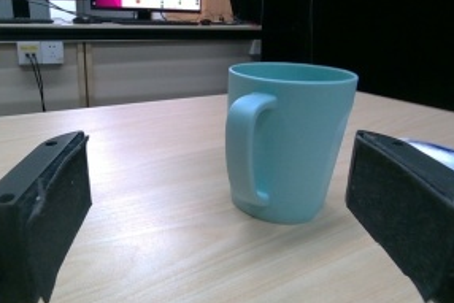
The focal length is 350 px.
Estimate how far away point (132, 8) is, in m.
1.766
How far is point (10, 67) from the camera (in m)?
1.300
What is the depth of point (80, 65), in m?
1.440
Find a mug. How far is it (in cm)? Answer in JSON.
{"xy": [289, 99], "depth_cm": 20.3}
